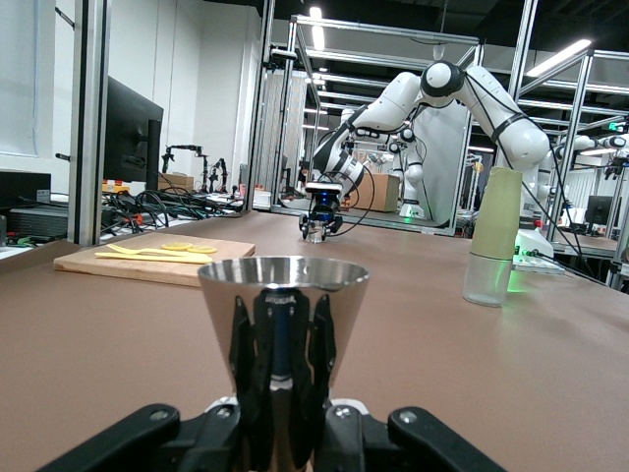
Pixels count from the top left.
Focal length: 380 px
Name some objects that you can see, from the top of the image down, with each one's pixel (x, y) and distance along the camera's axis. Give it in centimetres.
- black computer monitor: [133, 130]; 133.8 cm
- black electronic box: [18, 189]; 74.3 cm
- yellow utensil: [191, 259]; 62.6 cm
- wooden cutting board: [85, 261]; 55.9 cm
- clear plastic cup: [486, 279]; 65.0 cm

